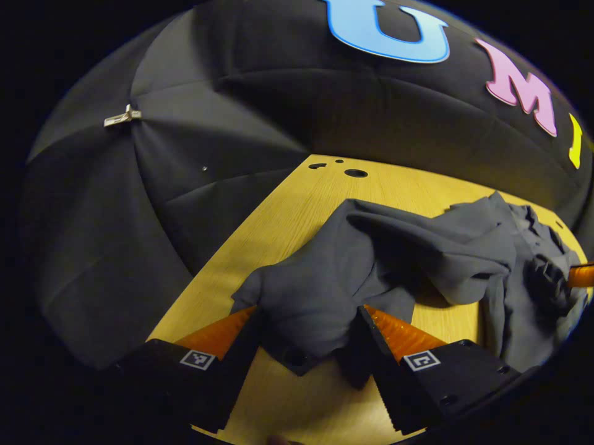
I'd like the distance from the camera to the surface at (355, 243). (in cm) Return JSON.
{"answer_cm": 17.8}
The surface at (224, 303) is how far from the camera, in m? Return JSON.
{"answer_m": 0.154}
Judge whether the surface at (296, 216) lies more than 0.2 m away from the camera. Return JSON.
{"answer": true}
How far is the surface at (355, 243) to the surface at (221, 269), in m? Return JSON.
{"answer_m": 0.138}
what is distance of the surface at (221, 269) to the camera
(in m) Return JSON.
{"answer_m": 0.191}
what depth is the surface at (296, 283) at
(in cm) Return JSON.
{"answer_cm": 14.0}
